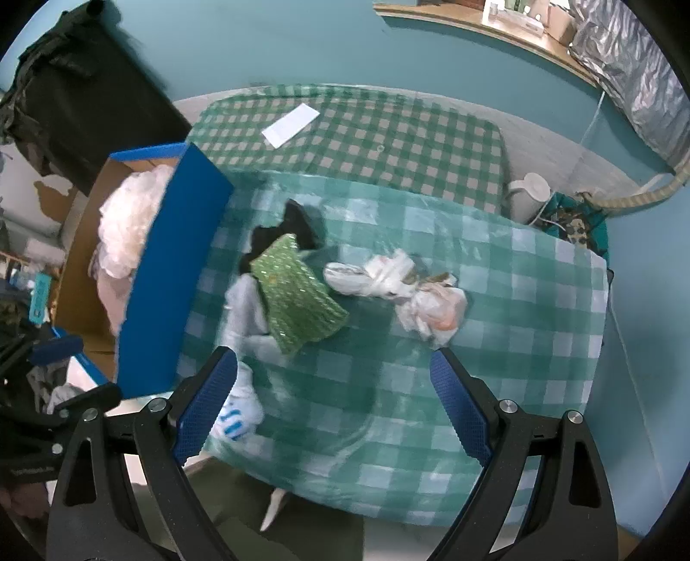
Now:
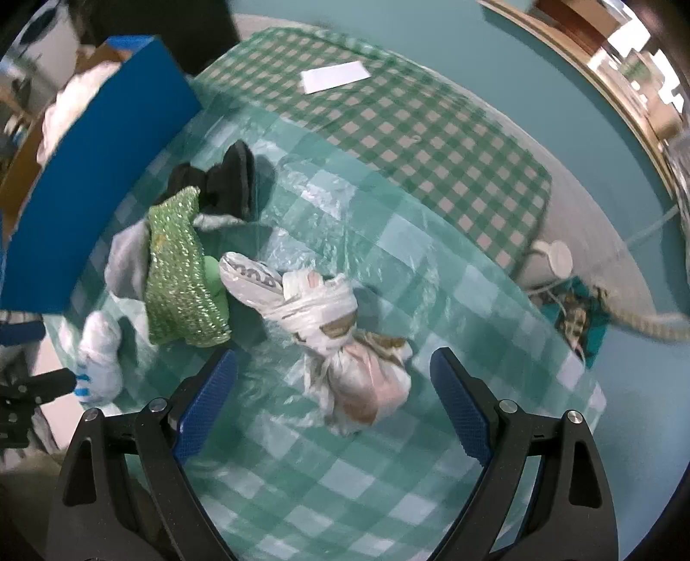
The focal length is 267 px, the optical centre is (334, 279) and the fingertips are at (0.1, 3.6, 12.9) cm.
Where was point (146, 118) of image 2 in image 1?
[202, 206]
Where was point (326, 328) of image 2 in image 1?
[404, 280]
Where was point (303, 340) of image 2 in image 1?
[395, 294]
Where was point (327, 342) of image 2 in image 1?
[408, 288]
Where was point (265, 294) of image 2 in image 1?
[361, 279]
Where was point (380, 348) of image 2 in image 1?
[437, 282]
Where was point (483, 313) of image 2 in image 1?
[485, 240]
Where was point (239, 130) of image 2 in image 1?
[277, 193]
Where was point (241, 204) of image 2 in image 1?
[312, 238]
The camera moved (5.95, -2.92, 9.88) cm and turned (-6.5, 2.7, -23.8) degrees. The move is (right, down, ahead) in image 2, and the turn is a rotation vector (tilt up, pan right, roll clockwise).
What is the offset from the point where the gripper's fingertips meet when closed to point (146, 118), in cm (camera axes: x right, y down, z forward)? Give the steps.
Match in image 1: (202, 206)
Lens distortion: too large to triangulate
Depth: about 17.3 cm
Right of the camera: about -18.0 cm
Down from the camera: about -15.4 cm
Offset = (right, down, depth) - fingertips = (-18.0, -15.4, 17.3) - (0.1, 3.6, 12.9) = (-18.1, -19.0, 4.4) cm
Is that point where the fingertips would close? no
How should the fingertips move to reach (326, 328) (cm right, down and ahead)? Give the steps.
Match in image 1: (404, 280)
Lens distortion: small
With the camera's turn undone = (404, 280) rotated by (6.5, -2.7, 23.8) degrees = (391, 276)
Shift in x = 391 - 326 = 65 px
Pixels from centre = 391 - 334 = 57 px
Depth = (focal length * move right - pixels from centre * move ahead) / shift = (267 * 5.95 - 57 * 9.88) / 65 = (1588.65 - 563.16) / 65 = 1025.49 / 65 = 15.8 cm
Right of the camera = (x - centre x) * depth / focal length = (326 - 334) * 15.8 / 267 = -0.5 cm
Down from the camera = (y - centre y) * depth / focal length = (328 - 279) * 15.8 / 267 = 2.9 cm
Offset = (right, down, depth) - fingertips = (-0.5, 2.9, 15.8) - (0.1, 3.6, 12.9) = (-0.6, -0.7, 2.9) cm
Is that point where the fingertips would close? no
